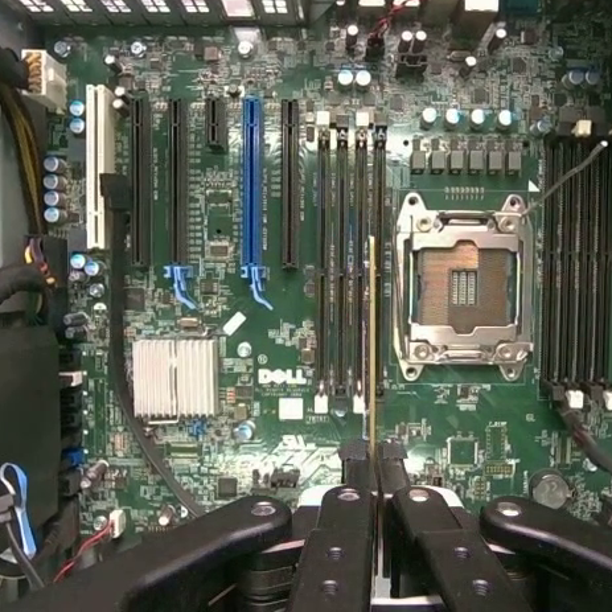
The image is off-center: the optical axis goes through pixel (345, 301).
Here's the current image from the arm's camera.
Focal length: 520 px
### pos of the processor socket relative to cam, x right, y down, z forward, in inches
(2.6, -0.8, 11.3)

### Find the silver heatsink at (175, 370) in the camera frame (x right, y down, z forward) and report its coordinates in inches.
(-3.7, 1.5, 11.2)

